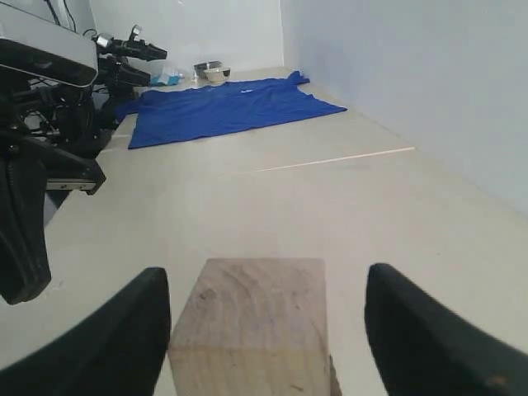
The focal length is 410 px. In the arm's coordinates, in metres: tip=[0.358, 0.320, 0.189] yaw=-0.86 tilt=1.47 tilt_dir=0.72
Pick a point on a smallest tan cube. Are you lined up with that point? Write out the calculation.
Smallest tan cube: at (256, 322)
Where the gripper would land if lowered straight down: (267, 297)
Gap right in the image ≈ -0.003 m
Gap up in the image ≈ -0.016 m
Image right, in the arm's axes = (cos(yaw), sin(yaw)) = (cos(-0.86), sin(-0.86)) = (0.652, -0.758)
Image up, in the arm's axes = (-sin(yaw), cos(yaw)) = (0.758, 0.652)
Move = gap right × image right + gap up × image up = -0.003 × (0.652, -0.758) + (-0.016) × (0.758, 0.652) = (-0.014, -0.008) m
Target = tip + move = (0.358, 0.320) + (-0.014, -0.008) = (0.344, 0.312) m
Length of the move = √((-0.014)² + (-0.008)²) = 0.016 m
Lined up (within 0.02 m)? 0.016 < 0.02, so yes
